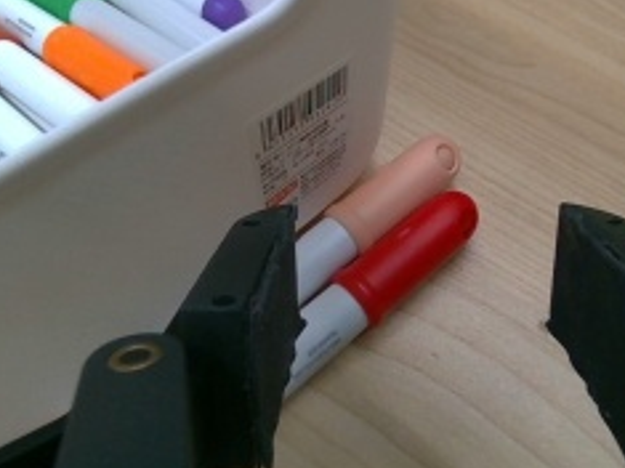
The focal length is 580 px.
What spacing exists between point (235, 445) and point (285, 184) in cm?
7.2

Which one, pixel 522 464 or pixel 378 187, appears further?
pixel 378 187

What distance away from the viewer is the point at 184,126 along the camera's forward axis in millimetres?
97

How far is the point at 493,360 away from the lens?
0.151m

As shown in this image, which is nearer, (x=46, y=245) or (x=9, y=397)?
(x=46, y=245)

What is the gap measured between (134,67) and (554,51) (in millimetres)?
149

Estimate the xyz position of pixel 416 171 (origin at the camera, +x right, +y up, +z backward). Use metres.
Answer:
(0.030, 0.018, -0.163)

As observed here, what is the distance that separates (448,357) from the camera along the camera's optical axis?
0.152m

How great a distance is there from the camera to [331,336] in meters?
0.142

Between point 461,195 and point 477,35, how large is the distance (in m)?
0.088

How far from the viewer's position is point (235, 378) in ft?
0.229

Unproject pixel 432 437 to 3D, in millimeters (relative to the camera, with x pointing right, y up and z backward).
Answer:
(30, -50, -143)

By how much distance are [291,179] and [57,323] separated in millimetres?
55

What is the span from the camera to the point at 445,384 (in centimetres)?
14.9

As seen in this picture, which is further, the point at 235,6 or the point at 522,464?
the point at 235,6

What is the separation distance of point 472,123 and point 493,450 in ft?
0.346

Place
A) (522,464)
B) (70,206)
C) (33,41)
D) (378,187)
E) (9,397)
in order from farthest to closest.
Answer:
(33,41), (378,187), (522,464), (9,397), (70,206)

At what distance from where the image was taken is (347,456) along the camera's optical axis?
0.467ft

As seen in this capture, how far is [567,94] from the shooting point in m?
0.197

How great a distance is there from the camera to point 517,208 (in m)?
0.174

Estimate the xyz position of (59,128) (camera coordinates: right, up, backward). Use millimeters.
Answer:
(-34, 15, -83)

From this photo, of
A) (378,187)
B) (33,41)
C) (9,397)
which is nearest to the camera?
(9,397)

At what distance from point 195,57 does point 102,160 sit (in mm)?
21
